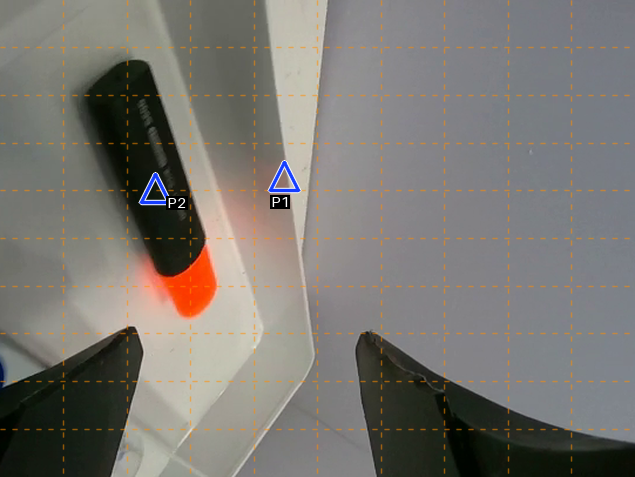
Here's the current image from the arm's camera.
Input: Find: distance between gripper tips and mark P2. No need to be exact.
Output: Distance from the fingertips to mark P2: 2in.
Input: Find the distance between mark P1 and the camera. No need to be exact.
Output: The distance between the camera and mark P1 comes out to 6in.
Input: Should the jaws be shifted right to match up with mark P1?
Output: Yes.
